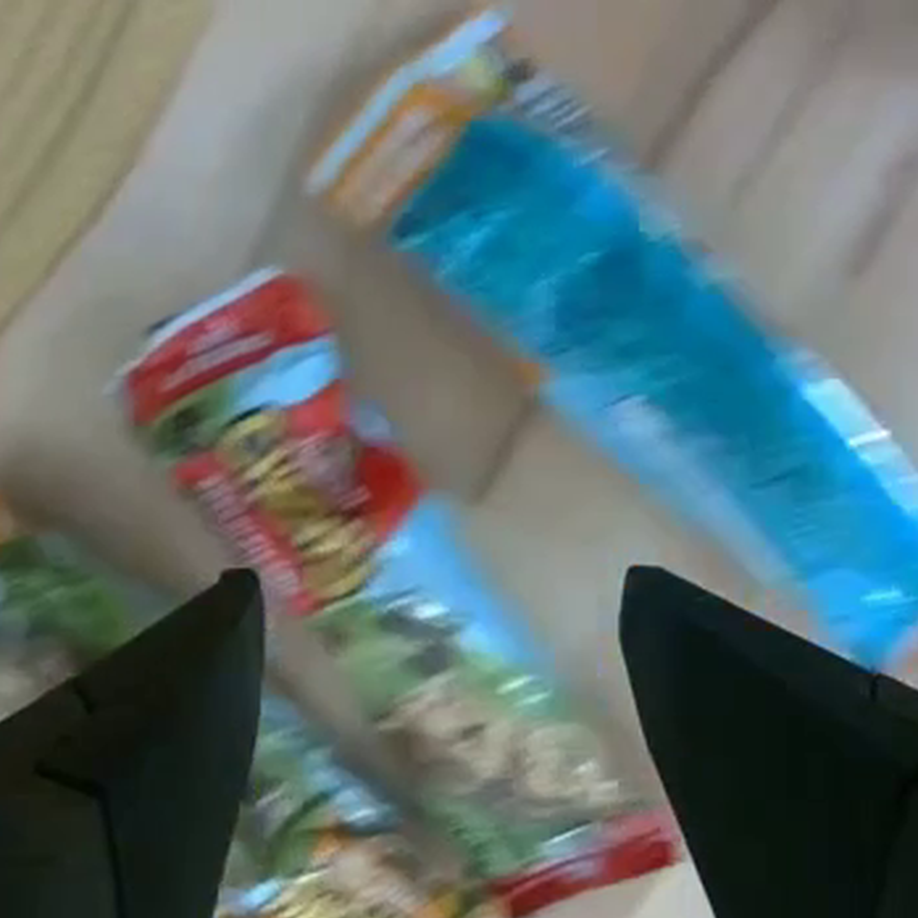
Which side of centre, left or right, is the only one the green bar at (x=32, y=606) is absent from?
right
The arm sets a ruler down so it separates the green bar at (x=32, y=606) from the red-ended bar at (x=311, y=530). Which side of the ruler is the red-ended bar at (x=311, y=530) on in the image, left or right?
right
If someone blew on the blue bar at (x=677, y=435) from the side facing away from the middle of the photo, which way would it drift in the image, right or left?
left
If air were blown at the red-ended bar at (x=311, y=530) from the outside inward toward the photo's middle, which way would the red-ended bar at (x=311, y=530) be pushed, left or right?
right
